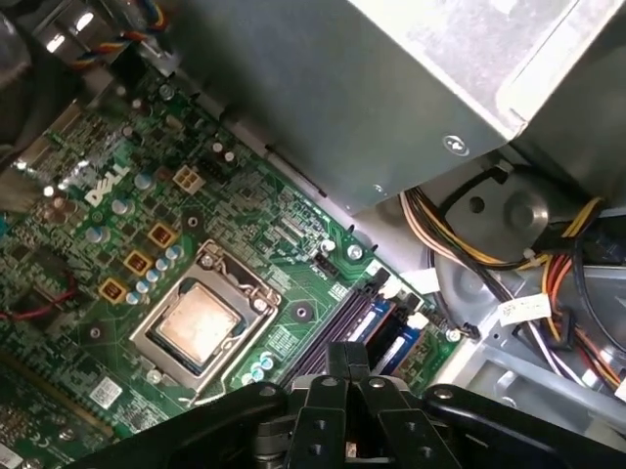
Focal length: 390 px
(1) Work out how much farther point column 250, row 21 lies from the camera than the grey power-supply box at column 391, row 88 does. (in mm) Just the number.
Solution: 20
(2) For this image, is the camera closer to point column 579, row 50 or not, when compared with point column 286, row 191? True or false?
Solution: True.
(3) Give me the range from the camera to point column 188, row 336. (in mm) Just the number.
Solution: 195
(4) how far the processor socket at column 201, row 323 from the grey power-supply box at column 391, row 88
(in mm) Just the number.
Solution: 155
(5) Straight-line distance, point column 286, row 191 to point column 579, row 50? (in mm) Just the number.
Solution: 152
(6) Depth estimate for the processor socket at column 201, row 323, please. (in mm) Just the number.
Solution: 196
